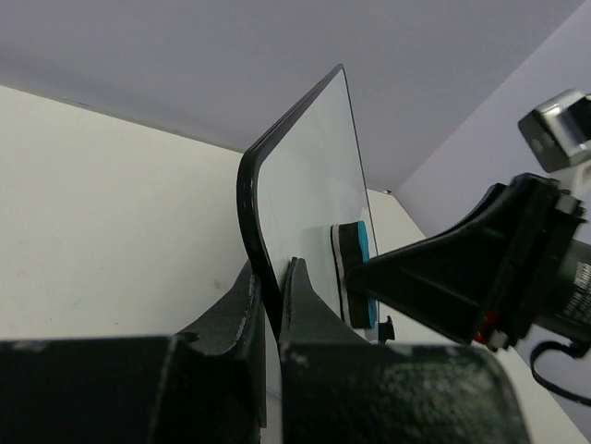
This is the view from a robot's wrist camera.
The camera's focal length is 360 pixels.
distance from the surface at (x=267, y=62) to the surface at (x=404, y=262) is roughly 17.0 inches
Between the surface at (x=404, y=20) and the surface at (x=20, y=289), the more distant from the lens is the surface at (x=404, y=20).
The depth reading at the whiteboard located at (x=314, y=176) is 8.1 inches.
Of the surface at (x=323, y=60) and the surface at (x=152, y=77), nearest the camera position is the surface at (x=152, y=77).
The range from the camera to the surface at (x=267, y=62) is 21.6 inches.
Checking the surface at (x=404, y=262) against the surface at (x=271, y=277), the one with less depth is the surface at (x=271, y=277).
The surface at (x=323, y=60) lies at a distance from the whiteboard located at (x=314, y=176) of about 17.7 inches.
